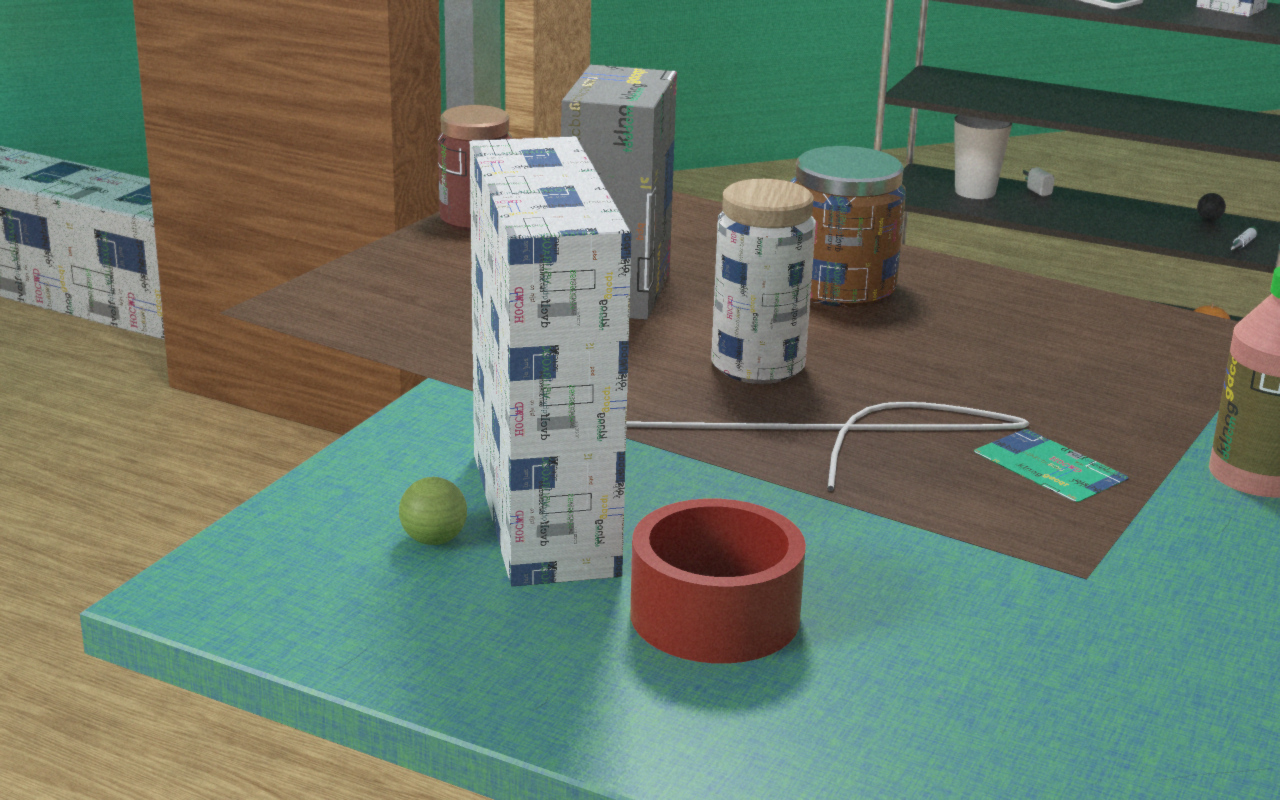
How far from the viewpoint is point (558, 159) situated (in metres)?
1.068

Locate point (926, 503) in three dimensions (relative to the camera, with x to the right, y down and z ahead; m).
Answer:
(0.178, 0.064, 1.146)

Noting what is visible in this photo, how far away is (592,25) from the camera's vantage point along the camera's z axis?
13.265ft

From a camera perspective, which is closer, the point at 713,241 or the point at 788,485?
the point at 788,485

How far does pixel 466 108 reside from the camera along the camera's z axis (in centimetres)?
154.3

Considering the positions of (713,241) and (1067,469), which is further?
(713,241)

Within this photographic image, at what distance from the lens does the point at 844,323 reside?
139.5 centimetres

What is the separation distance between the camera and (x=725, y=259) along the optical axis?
126.4cm

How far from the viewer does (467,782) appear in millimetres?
923

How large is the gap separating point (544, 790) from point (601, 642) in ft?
0.384

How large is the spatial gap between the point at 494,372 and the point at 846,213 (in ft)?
1.396

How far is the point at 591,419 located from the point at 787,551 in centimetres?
12.9

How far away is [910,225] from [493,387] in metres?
3.019

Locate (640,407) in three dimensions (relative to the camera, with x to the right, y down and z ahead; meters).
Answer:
(0.000, 0.005, 1.257)

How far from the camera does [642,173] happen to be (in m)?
1.340

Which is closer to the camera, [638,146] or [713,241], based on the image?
[638,146]

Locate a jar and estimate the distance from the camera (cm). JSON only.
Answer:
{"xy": [853, 223], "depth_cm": 138.7}

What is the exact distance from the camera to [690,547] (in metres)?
1.047
